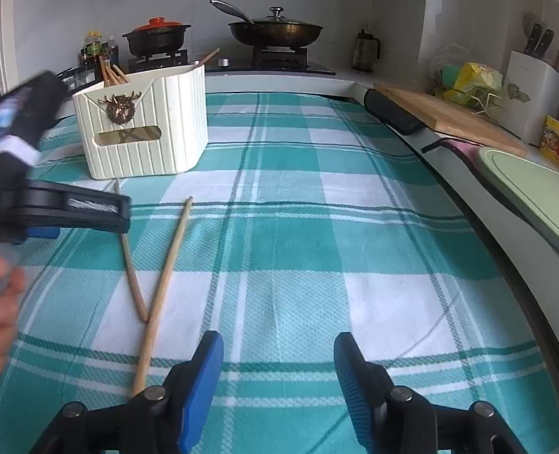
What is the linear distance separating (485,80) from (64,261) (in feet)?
2.990

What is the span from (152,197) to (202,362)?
0.257 m

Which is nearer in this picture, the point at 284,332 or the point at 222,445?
the point at 222,445

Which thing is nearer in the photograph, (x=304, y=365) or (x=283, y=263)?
(x=304, y=365)

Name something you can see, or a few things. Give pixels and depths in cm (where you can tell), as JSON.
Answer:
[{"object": "wooden board", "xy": [447, 114], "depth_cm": 42.5}, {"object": "knife block", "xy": [532, 95]}]

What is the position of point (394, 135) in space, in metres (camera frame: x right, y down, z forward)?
(0.221, -0.182, 0.514)

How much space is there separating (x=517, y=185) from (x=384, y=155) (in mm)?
227

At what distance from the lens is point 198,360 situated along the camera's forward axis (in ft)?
0.295

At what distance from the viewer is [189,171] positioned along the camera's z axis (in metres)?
0.354

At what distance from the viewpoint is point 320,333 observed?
178 millimetres

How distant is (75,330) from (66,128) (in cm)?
68.1

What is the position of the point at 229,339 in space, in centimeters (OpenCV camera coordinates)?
(-3.2, 7.1, 17.2)

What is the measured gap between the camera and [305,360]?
16.2cm

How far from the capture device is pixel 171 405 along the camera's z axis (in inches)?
2.61

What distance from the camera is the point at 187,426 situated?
0.201 feet

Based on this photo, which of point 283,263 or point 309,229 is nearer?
point 283,263

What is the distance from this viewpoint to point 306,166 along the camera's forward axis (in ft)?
1.217

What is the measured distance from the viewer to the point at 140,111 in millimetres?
291
